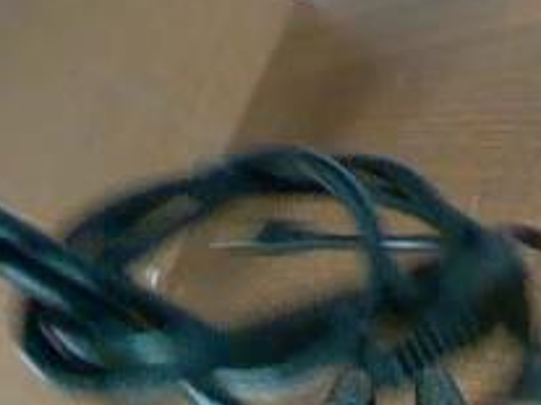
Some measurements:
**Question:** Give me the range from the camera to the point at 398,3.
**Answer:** 82.6 centimeters

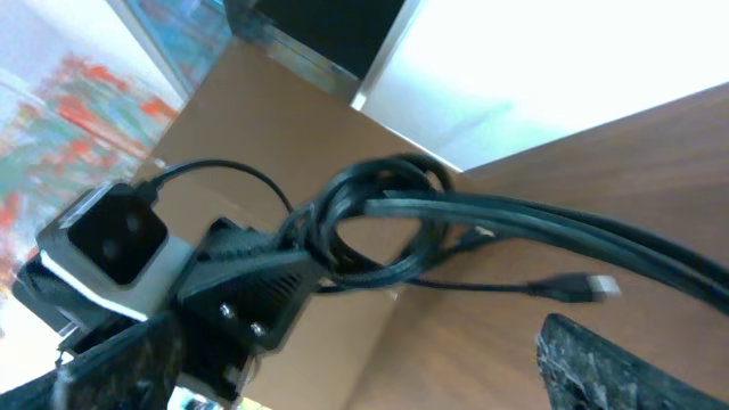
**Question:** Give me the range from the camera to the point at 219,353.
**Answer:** 20.7 centimeters

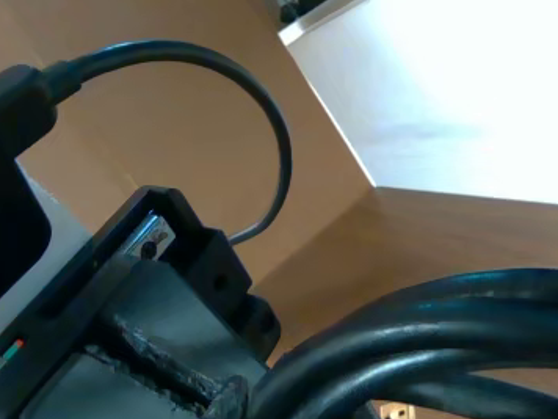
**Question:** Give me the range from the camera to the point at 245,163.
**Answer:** 103.7 centimeters

